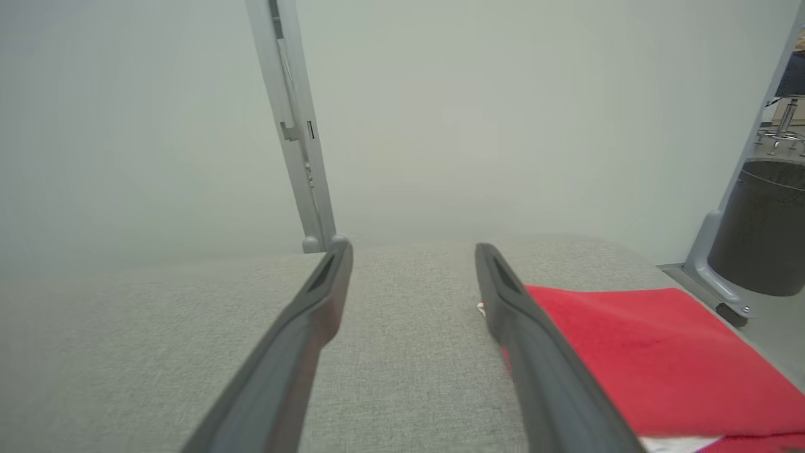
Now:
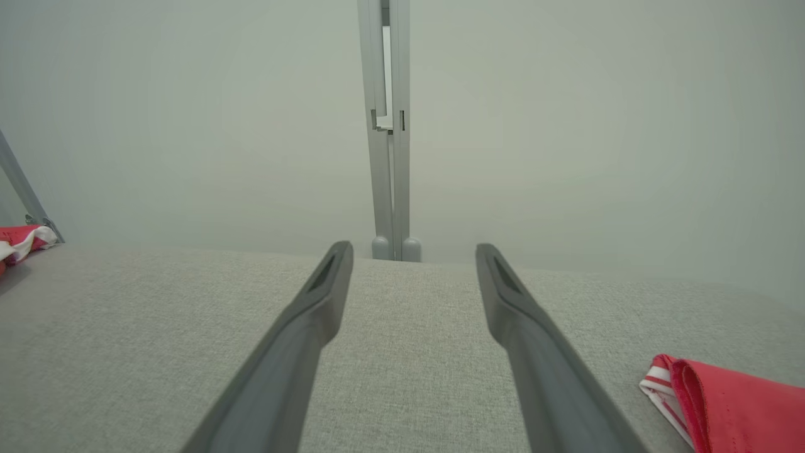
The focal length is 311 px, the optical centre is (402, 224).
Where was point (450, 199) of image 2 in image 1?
[366, 194]
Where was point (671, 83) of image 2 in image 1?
[524, 78]
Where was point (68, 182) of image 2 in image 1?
out of view
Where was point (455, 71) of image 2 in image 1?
[350, 82]
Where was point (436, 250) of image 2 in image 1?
[362, 240]
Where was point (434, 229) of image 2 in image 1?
[357, 223]
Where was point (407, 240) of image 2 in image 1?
[335, 237]
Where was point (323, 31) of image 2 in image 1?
[224, 55]
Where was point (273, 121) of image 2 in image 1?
[188, 141]
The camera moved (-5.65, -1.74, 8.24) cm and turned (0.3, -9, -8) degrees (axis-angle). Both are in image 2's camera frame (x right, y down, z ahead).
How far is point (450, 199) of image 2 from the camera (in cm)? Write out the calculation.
In image 1: (366, 194)
Lens distortion: small
Without the rotation = (366, 194) rotated by (-0.3, 9, 8) degrees = (419, 194)
Shift in x = 419 − 450 = -31 px
Pixels from centre = 419 − 402 = 17 px
Depth = (focal length × move right − pixels from centre × move ahead) ÷ shift = (311 × (-5.65) − 17 × 8.24) ÷ (-31) = (-1757.15 − 140.08) ÷ (-31) = -1897.23 ÷ (-31) = 61.2 cm
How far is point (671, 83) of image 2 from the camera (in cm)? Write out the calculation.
In image 1: (524, 78)
Lens distortion: too large to triangulate
Estimated depth ≈ 46.8 cm
